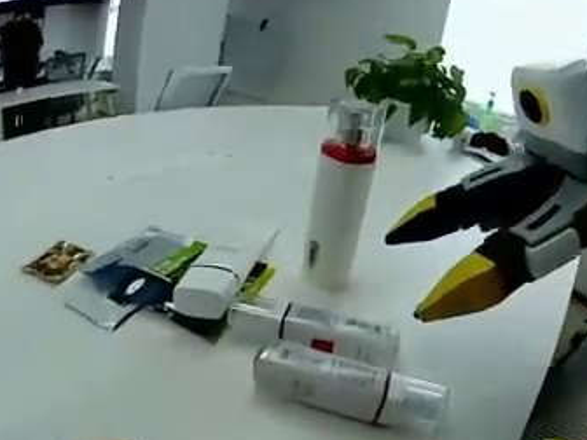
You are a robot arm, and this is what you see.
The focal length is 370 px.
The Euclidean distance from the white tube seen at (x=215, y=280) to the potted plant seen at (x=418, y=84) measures 89 centimetres.
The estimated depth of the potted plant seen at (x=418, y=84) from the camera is 94 centimetres.
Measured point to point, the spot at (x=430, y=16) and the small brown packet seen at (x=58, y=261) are 278 centimetres apart.
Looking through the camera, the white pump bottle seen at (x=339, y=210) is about 30 centimetres away.
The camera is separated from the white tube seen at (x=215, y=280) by 27 centimetres.
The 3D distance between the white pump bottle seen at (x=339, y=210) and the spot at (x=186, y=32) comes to 299 centimetres.
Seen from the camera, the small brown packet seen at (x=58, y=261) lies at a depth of 32 centimetres.
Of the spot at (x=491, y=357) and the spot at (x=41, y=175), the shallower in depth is the spot at (x=491, y=357).
